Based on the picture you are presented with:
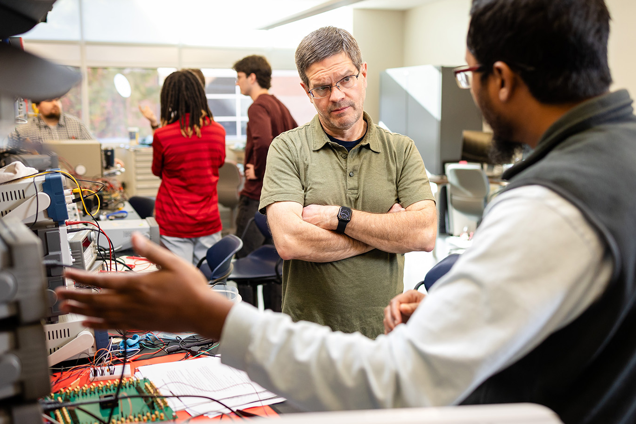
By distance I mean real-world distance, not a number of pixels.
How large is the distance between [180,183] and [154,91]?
5534mm

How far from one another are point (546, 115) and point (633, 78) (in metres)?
5.02

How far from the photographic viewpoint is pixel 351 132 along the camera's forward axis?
5.78ft

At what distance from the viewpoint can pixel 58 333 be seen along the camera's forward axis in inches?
55.7

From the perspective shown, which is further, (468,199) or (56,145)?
(468,199)

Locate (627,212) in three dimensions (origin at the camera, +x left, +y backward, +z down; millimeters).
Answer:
(-399, -674, 1)

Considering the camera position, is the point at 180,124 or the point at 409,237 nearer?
the point at 409,237

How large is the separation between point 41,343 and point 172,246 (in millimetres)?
2629

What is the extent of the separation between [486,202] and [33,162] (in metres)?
4.30

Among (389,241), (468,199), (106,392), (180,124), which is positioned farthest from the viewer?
(468,199)

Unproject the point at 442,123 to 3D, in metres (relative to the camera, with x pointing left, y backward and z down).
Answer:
(-1.60, -6.65, -1.14)

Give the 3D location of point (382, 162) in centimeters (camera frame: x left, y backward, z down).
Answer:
(-22, -176, -17)

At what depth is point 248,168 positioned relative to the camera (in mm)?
3792

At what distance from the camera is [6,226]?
843 millimetres

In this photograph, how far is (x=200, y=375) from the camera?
1.36 meters

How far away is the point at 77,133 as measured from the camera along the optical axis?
465 cm

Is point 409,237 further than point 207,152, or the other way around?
point 207,152

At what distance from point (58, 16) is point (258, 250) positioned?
5.95 metres

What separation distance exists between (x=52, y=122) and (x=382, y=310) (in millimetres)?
3962

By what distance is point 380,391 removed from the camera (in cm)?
70

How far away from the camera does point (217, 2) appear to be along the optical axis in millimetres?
7953

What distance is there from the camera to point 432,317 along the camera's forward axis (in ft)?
2.31

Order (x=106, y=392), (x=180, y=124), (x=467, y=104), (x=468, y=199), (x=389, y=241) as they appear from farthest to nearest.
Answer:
(x=467, y=104) > (x=468, y=199) > (x=180, y=124) > (x=389, y=241) > (x=106, y=392)
